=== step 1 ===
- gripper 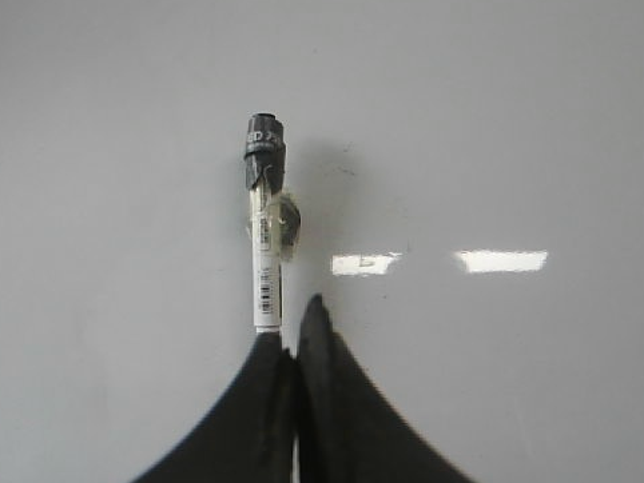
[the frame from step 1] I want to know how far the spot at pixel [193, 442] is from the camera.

roughly 79 mm

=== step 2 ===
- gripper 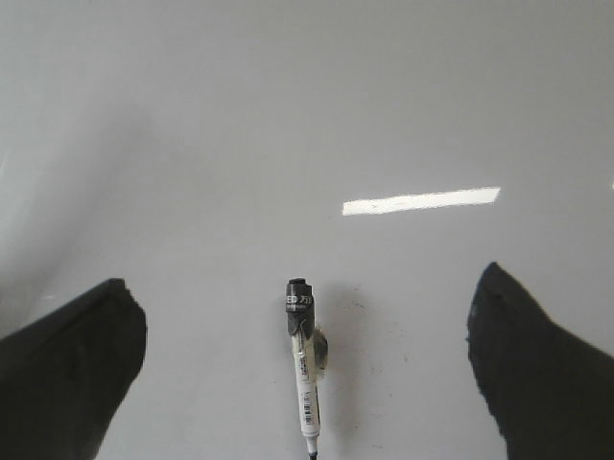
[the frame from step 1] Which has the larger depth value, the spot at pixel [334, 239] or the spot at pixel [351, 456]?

the spot at pixel [334, 239]

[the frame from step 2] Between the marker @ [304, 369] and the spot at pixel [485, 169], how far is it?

roughly 210 mm

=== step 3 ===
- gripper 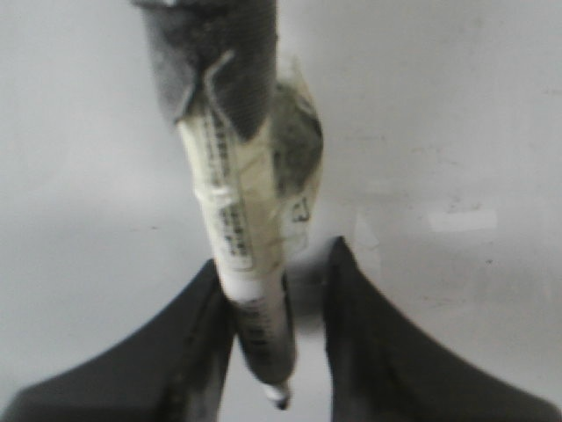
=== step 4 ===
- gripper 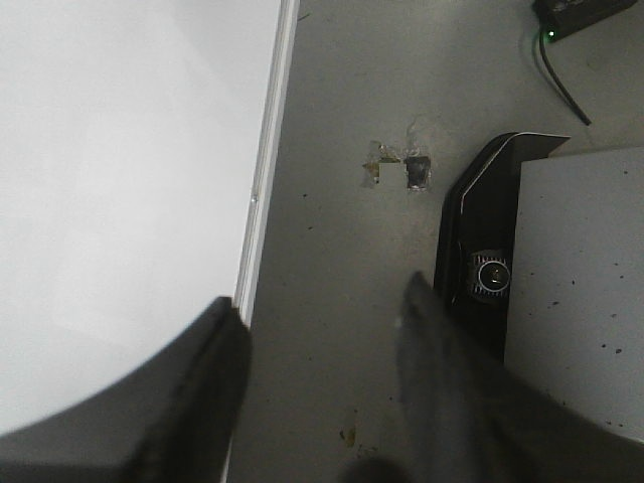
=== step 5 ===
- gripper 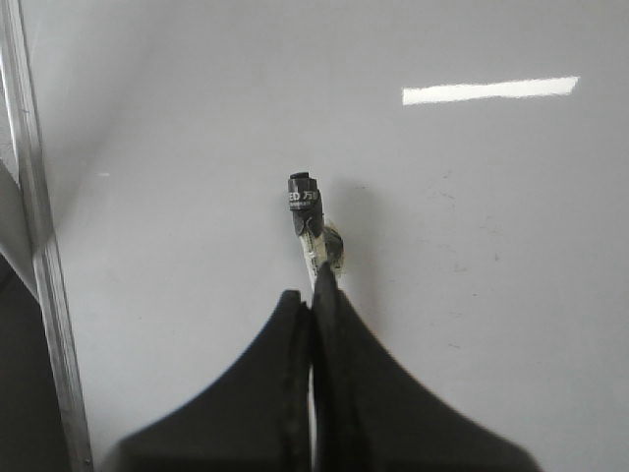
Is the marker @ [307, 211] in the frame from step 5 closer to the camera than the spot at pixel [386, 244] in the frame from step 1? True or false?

true

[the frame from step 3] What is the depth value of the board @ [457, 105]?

roughly 96 mm

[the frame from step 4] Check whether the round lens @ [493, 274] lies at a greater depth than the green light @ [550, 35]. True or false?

false

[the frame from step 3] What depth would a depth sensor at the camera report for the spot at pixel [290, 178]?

roughly 88 mm

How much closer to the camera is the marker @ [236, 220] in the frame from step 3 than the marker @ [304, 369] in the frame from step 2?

253 mm

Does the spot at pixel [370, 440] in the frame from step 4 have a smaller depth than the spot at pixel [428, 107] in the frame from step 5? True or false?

false

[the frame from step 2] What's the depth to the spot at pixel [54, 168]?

roughly 390 mm

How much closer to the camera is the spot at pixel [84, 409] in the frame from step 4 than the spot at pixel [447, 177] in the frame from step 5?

249 mm

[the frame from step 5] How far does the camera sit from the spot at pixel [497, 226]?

roughly 327 mm

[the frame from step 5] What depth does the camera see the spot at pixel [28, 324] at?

roughly 390 mm

